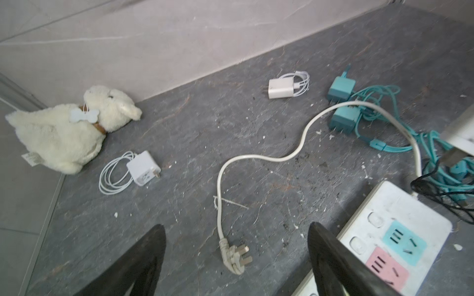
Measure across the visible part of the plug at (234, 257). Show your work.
Real size: about 4.2 cm
Edge pixels: (221, 252), (249, 263)
Size in the image = sqrt((249 - 221)^2 + (263 - 252)^2) = 30 px
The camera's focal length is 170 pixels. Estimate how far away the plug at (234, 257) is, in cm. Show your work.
Distance from the camera = focal length * real size / size in the image = 170 * 4.2 / 30 = 23.8 cm
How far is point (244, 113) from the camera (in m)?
0.413
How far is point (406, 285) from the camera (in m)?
0.182
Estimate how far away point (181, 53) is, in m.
0.499
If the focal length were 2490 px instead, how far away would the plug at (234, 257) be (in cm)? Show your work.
Distance from the camera = focal length * real size / size in the image = 2490 * 4.2 / 30 = 348.6 cm
